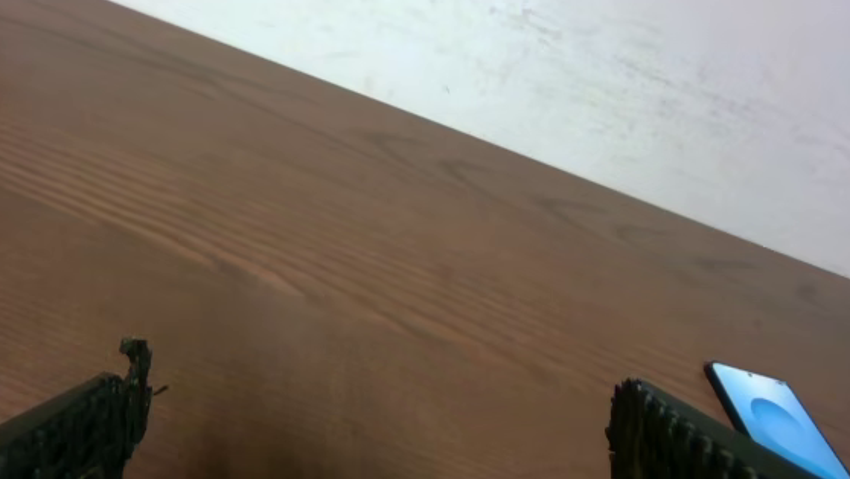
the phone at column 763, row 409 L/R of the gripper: Right.
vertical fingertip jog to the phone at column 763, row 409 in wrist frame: Down by 8.2 in.
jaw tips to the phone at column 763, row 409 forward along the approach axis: 7.7 in.
